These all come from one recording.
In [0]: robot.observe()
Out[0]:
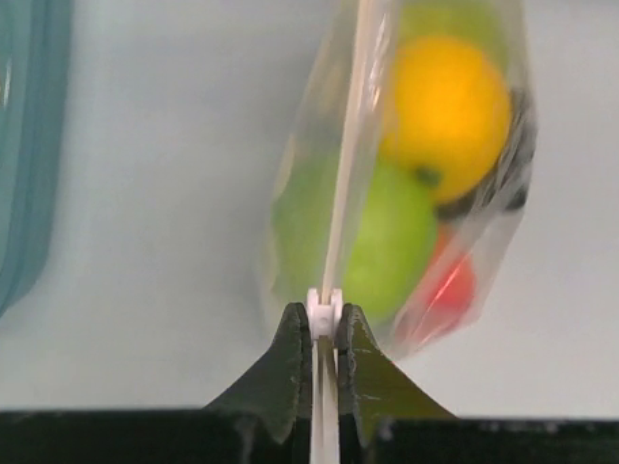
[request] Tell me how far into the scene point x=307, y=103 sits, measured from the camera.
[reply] 35.1 cm.
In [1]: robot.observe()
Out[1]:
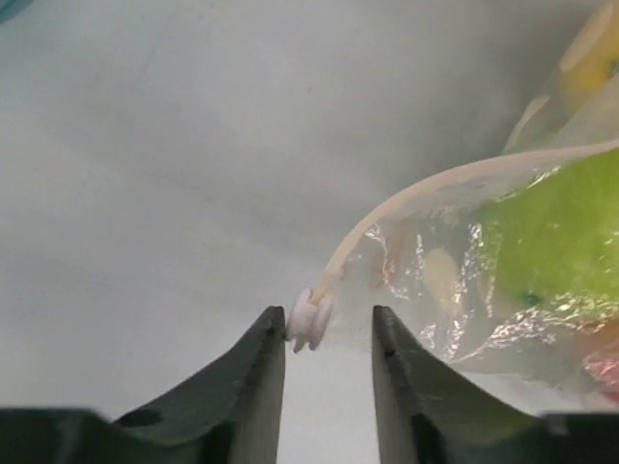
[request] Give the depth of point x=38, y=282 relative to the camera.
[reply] 26.4 cm.
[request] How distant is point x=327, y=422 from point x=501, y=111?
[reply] 18.7 cm.
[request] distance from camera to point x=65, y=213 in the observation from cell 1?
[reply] 26.1 cm.
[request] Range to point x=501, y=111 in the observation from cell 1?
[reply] 26.9 cm.
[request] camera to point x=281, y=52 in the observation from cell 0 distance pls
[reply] 36.3 cm.
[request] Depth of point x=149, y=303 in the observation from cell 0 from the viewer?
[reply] 36.4 cm.
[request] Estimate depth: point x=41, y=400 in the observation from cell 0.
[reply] 36.9 cm.
